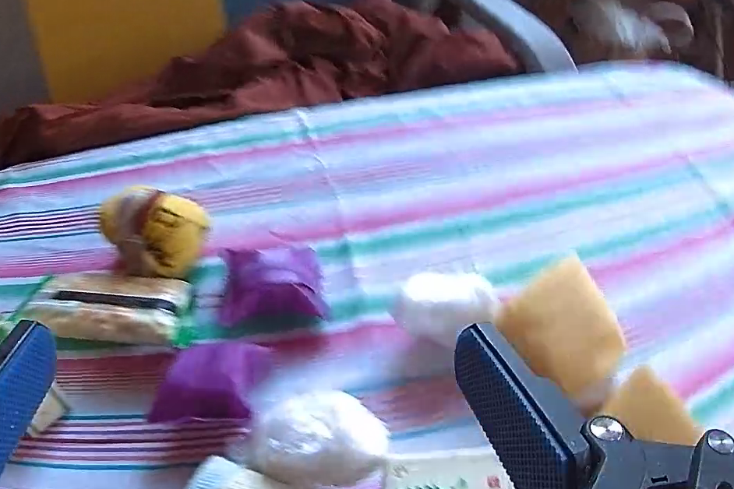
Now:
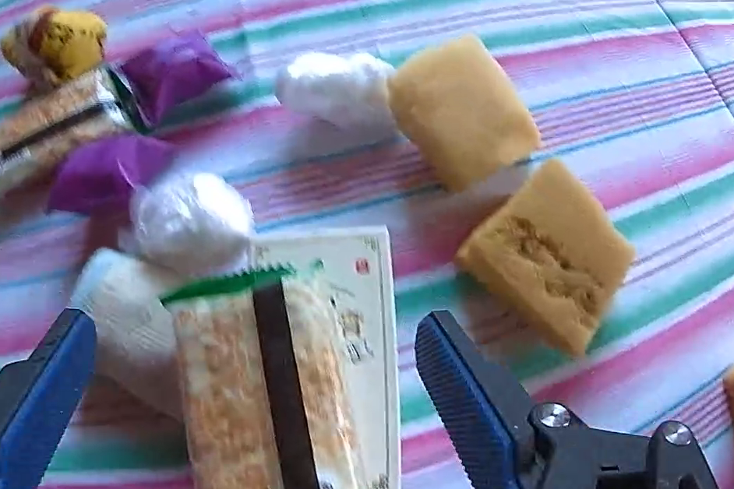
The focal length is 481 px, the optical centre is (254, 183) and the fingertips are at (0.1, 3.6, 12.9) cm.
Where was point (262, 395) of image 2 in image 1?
out of view
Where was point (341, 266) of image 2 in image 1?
[476, 483]
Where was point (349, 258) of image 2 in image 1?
[482, 475]
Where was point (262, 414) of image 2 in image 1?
out of view
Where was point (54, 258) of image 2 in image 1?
[139, 449]
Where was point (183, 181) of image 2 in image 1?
[315, 400]
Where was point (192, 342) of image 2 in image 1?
out of view
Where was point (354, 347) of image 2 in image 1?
out of view
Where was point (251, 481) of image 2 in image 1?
out of view
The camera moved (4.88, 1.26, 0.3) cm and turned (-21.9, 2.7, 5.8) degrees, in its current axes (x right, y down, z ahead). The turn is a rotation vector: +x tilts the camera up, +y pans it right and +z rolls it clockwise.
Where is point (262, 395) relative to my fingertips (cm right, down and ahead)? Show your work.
Same point in image 1: out of view, so can't triangulate
Estimated depth ≈ 12.6 cm
Right of the camera ≈ 0.2 cm
Down from the camera ≈ 6.0 cm
Offset = (right, down, depth) - fingertips = (0.2, 6.0, 12.6) - (0.1, 3.6, 12.9) = (0.1, 2.4, -0.3) cm
Between the fingers? no
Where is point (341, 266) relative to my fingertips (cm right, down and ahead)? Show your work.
Same point in image 1: (476, 483)
Lens distortion: too large to triangulate
Estimated depth ≈ 16.3 cm
Right of the camera = (x - centre x) × depth / focal length = (341 - 254) × 16.3 / 481 = 2.9 cm
Down from the camera = (y - centre y) × depth / focal length = (266 - 183) × 16.3 / 481 = 2.8 cm
Offset = (right, down, depth) - fingertips = (2.9, 2.8, 16.3) - (0.1, 3.6, 12.9) = (2.8, -0.8, 3.4) cm
Between the fingers? no
